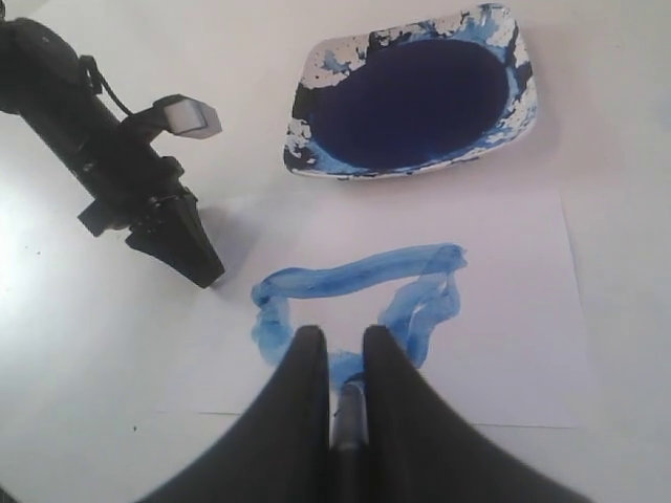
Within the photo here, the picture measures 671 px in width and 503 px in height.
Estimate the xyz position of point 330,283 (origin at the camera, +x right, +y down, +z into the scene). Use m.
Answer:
(-0.003, 0.043, 0.408)

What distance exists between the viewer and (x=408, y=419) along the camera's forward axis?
7.9cm

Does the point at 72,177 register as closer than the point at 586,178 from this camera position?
No

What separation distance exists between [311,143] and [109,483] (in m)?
0.336

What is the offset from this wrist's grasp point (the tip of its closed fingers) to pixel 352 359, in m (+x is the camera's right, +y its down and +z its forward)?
(0.011, 0.057, 0.238)

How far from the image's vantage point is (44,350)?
1.480 ft

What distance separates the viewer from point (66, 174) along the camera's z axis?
0.631 m

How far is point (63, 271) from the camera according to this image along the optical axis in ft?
1.685

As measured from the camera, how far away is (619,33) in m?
0.503

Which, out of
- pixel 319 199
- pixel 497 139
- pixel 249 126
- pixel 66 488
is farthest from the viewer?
pixel 249 126

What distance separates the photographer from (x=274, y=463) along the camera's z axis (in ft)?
0.224

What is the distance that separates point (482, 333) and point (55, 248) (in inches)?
17.27

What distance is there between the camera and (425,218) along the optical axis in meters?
0.422

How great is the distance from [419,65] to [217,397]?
15.45 inches

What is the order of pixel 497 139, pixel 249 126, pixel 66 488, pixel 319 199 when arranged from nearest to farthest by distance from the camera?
pixel 66 488
pixel 497 139
pixel 319 199
pixel 249 126

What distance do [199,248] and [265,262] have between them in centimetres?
5.7

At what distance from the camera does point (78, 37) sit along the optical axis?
3.036ft

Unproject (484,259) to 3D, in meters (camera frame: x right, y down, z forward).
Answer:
(0.111, 0.022, 0.381)

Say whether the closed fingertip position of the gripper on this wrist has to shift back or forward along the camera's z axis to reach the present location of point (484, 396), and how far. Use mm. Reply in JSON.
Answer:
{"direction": "forward", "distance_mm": 197}

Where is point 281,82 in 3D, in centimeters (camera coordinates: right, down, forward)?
(-6.4, -17.8, 62.9)

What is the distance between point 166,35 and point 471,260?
2.166ft

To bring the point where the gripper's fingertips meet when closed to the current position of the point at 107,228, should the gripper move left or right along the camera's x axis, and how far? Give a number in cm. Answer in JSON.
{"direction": "left", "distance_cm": 16.8}

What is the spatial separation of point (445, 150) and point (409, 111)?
0.076 metres

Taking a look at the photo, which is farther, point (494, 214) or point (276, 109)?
point (276, 109)

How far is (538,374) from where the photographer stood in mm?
317

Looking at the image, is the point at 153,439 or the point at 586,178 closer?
the point at 153,439

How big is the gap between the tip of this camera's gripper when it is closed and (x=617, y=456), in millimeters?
234
